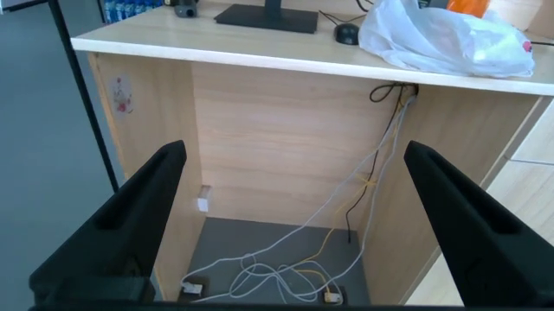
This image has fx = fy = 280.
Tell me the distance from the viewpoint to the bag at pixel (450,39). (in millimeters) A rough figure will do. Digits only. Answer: 393
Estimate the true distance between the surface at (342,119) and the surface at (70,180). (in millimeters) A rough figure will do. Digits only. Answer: 1511
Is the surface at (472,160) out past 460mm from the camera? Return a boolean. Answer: True
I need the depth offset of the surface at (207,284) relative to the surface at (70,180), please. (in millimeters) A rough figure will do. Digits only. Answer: -451
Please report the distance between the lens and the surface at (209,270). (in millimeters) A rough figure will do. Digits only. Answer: 1157
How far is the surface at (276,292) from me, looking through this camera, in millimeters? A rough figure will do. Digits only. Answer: 1124
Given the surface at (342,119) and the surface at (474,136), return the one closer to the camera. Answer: surface at (474,136)
